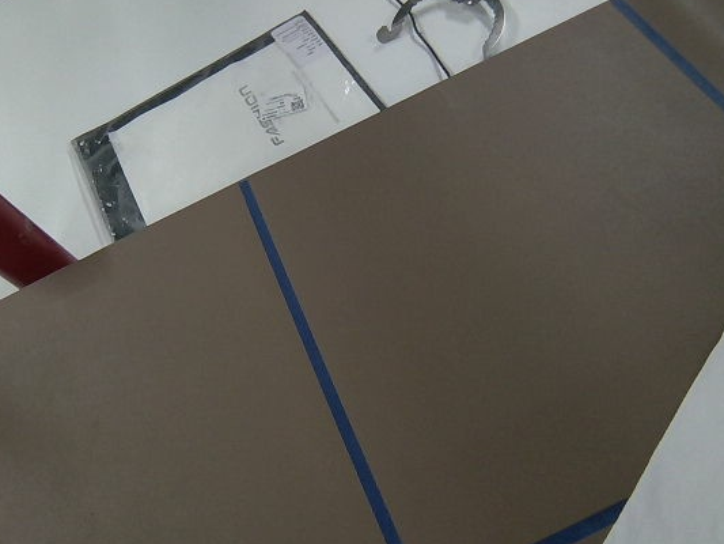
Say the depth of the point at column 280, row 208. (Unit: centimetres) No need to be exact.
59
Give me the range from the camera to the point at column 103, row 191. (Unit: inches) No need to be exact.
31
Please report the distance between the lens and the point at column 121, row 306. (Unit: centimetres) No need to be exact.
57
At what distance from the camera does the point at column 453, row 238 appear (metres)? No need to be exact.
0.54
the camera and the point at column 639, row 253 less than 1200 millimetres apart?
yes
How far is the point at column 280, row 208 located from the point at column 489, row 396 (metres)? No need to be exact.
0.26
